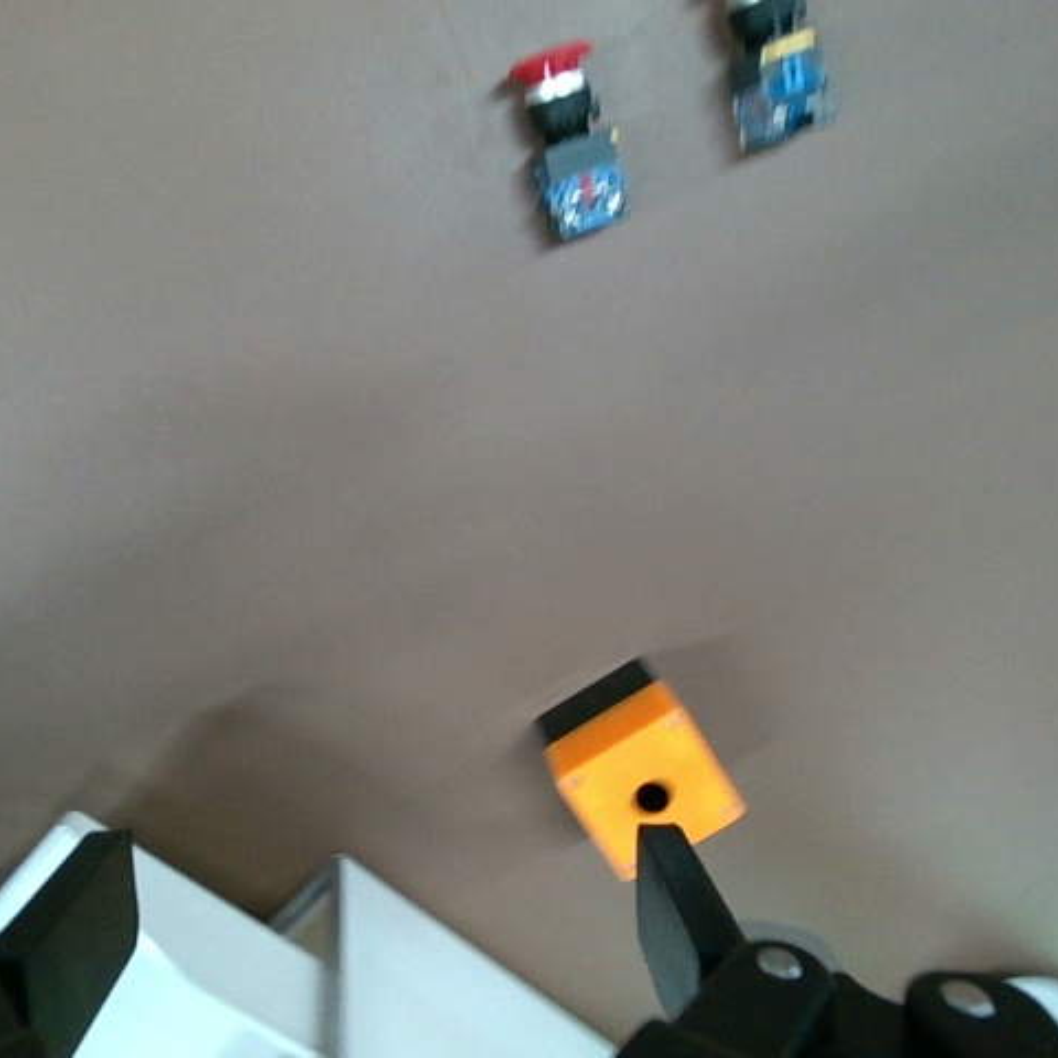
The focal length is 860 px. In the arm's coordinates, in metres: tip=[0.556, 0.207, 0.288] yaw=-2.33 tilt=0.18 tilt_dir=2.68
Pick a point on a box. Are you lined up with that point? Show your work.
Box: at (640, 770)
Spot straight below the gripper: (385, 489)
Offset right in the image ≈ 0.127 m
Offset up in the image ≈ -0.138 m
Image right, in the arm's axes = (cos(yaw), sin(yaw)) = (cos(-2.33), sin(-2.33)) = (-0.688, -0.725)
Image up, in the arm's axes = (-sin(yaw), cos(yaw)) = (0.725, -0.688)
Move = offset right × image right + offset up × image up = 0.127 × (-0.688, -0.725) + (-0.138) × (0.725, -0.688) = (-0.187, 0.003) m
New position = tip + move = (0.556, 0.207) + (-0.187, 0.003) = (0.369, 0.210) m
Distance to move = √((-0.187)² + 0.003²) = 0.187 m
Lined up (within 0.02 m)? 0.187 ≥ 0.02, so no
